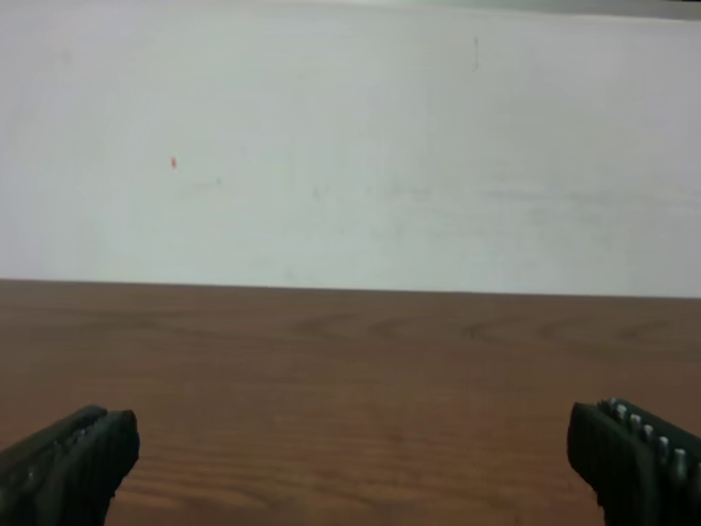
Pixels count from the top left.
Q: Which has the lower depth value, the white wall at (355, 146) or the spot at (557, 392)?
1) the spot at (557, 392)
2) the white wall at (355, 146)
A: 1
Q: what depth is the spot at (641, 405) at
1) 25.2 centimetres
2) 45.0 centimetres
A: 2
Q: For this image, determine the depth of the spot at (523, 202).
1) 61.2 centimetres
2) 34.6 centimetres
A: 1
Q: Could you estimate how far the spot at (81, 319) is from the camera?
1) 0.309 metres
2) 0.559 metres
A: 2
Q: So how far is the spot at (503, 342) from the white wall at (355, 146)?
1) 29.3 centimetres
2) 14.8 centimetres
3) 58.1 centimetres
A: 1
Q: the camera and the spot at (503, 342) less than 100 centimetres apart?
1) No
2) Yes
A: 2
